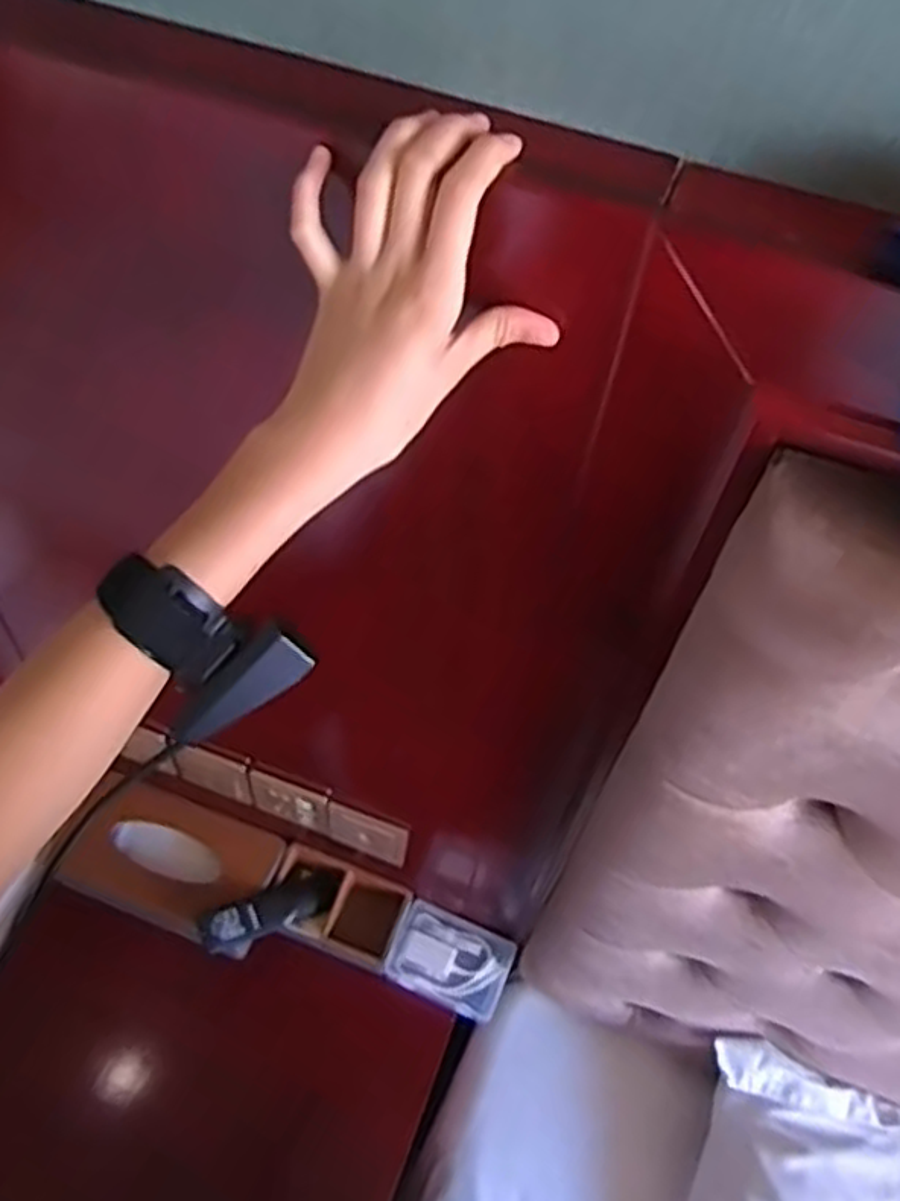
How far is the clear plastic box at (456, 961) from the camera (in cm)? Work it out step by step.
Edges: (393, 934), (504, 986)
Physical size ≈ 14.1 cm
Size in pixels = sqrt((504 - 393)^2 + (986 - 934)^2) = 123 px
Focal length ≈ 940 px
Distance = focal length * physical size / size in pixels = 940 * 14.1 / 123 = 107.8 cm
